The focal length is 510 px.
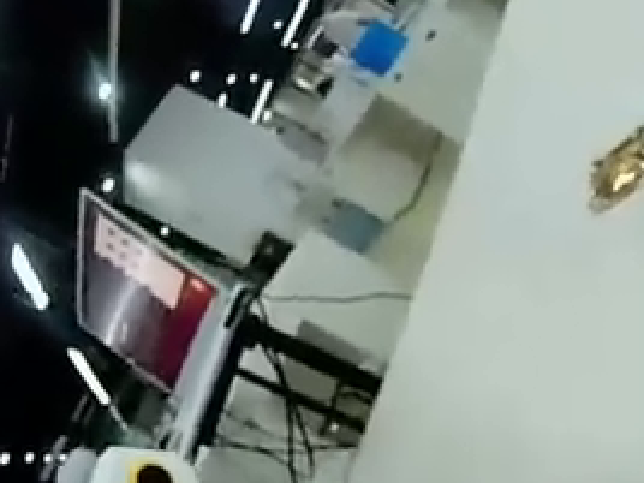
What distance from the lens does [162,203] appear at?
495.0cm

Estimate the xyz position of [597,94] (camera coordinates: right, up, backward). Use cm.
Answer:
(25.6, 15.1, -42.3)

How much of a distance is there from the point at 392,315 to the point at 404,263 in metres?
1.183

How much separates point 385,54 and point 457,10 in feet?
2.161

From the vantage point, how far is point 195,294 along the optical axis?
0.627 metres

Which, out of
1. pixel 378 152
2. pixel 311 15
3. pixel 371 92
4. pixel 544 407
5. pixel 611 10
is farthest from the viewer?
pixel 311 15

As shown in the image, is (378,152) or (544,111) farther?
(378,152)

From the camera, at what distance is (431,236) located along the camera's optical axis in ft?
10.372

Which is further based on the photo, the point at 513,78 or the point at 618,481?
the point at 513,78

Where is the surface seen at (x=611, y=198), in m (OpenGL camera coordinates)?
(0.208, 0.040, -0.329)

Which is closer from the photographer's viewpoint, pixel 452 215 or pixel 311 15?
pixel 452 215

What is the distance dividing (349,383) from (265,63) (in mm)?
5490

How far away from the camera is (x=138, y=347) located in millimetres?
789

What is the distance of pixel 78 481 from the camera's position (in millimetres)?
246

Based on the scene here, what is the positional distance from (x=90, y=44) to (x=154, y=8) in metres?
0.914

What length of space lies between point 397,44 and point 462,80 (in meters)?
0.539

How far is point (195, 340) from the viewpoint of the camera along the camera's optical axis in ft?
2.243

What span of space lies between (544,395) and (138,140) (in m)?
5.072

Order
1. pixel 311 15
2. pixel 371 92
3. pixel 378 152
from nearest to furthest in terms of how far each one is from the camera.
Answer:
pixel 371 92 < pixel 378 152 < pixel 311 15

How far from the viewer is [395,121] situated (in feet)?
13.115

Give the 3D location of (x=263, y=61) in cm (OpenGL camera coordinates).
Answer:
(-68.6, 215.5, -574.5)

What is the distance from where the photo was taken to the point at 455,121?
3072mm

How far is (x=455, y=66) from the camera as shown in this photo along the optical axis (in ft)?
8.999
